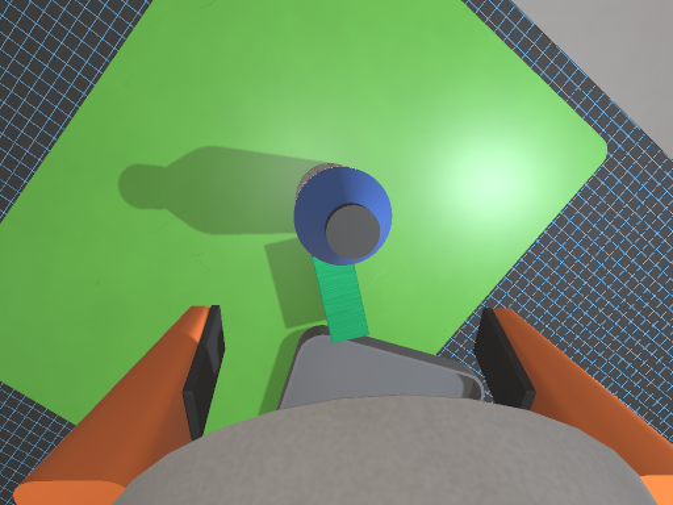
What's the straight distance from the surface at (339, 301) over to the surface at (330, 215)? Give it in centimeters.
15.8
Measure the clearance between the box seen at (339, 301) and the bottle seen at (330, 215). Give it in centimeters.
0.5
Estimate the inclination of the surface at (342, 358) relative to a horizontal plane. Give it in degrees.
0
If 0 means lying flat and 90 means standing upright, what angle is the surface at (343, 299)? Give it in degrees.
0
